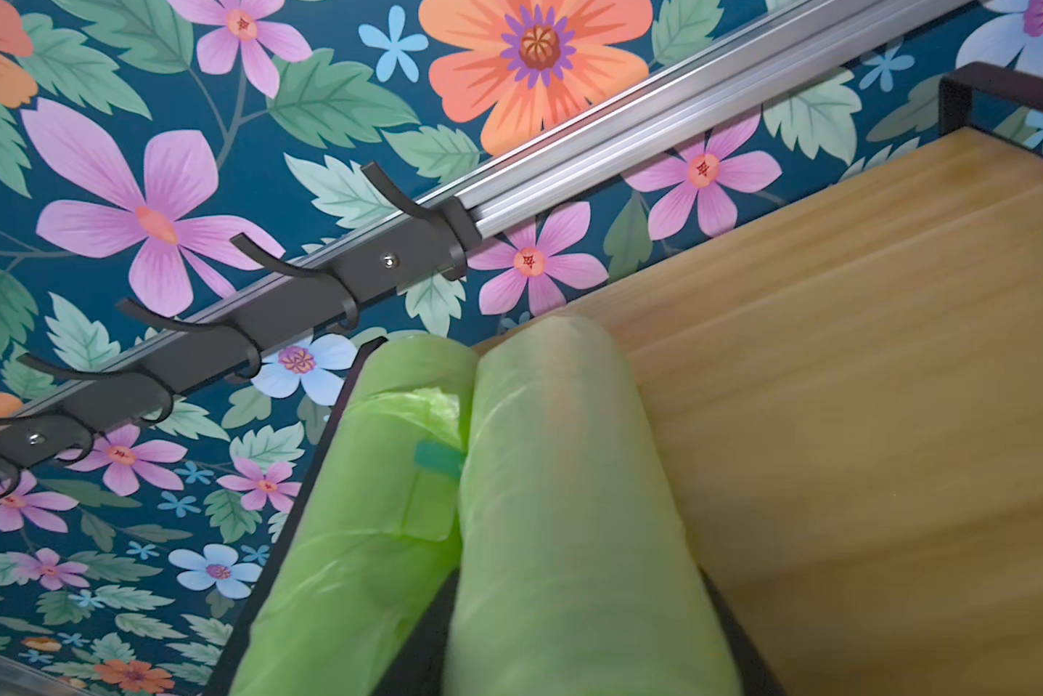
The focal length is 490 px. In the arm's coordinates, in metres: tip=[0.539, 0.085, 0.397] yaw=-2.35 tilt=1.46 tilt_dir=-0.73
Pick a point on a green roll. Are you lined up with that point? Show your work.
Green roll: pixel (374, 550)
Spot straight below the gripper: (654, 680)
Error right in the picture ≈ -0.051 m
Error up in the picture ≈ 0.017 m
Picture right, in the arm's axes = (cos(yaw), sin(yaw)) = (cos(-2.35), sin(-2.35)) = (-0.703, -0.711)
Picture up, in the arm's axes = (-sin(yaw), cos(yaw)) = (0.711, -0.703)
Move = error right · picture right + error up · picture up = -0.051 · (-0.703, -0.711) + 0.017 · (0.711, -0.703) = (0.048, 0.024) m
New position = tip + move = (0.539, 0.085) + (0.048, 0.024) = (0.587, 0.109) m
Length of the move = √(0.048² + 0.024²) = 0.054 m
Lined up (within 0.02 m)? 0.054 ≥ 0.02, so no
